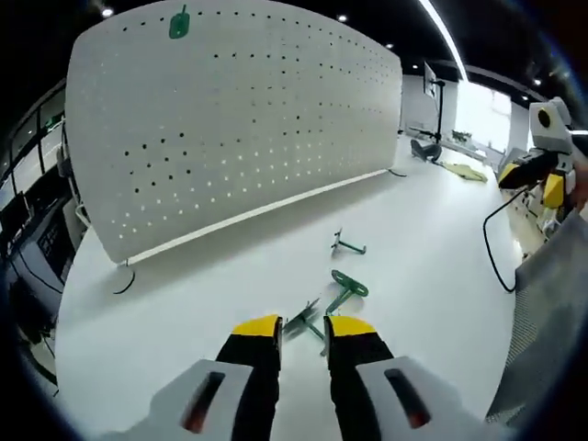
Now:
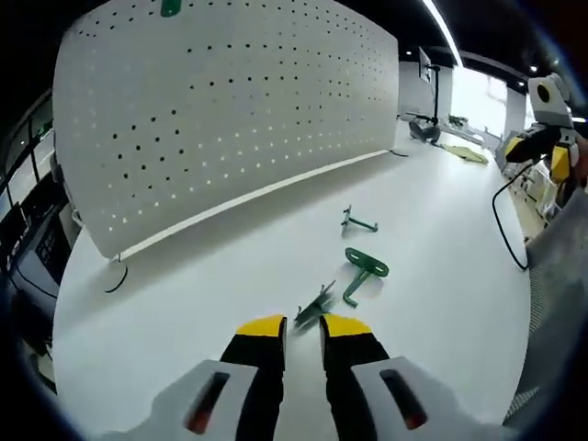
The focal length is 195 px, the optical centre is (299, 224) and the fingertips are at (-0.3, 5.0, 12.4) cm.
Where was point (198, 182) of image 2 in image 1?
[204, 199]
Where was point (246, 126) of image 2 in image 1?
[249, 149]
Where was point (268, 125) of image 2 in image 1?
[269, 148]
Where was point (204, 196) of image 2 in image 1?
[208, 212]
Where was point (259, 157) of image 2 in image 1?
[260, 178]
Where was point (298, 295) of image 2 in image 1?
[286, 307]
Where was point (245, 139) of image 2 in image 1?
[248, 161]
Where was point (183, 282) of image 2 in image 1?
[187, 290]
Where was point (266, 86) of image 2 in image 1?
[269, 111]
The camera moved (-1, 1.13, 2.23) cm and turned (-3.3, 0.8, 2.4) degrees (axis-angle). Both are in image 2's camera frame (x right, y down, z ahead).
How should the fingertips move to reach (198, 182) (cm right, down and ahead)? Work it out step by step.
Same point in image 1: (204, 199)
Lens distortion: too large to triangulate
Depth: about 22.6 cm
Right of the camera: about -13.1 cm
Down from the camera: about -5.5 cm
Offset = (right, down, depth) - fingertips = (-13.1, -5.5, 22.6) - (-0.3, 5.0, 12.4) = (-12.8, -10.5, 10.2) cm
Between the fingers? no
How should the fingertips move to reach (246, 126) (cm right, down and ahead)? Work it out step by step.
Same point in image 1: (249, 149)
Lens distortion: too large to triangulate
Depth: about 23.2 cm
Right of the camera: about -7.1 cm
Down from the camera: about -13.3 cm
Offset = (right, down, depth) - fingertips = (-7.1, -13.3, 23.2) - (-0.3, 5.0, 12.4) = (-6.8, -18.3, 10.8) cm
Between the fingers? no
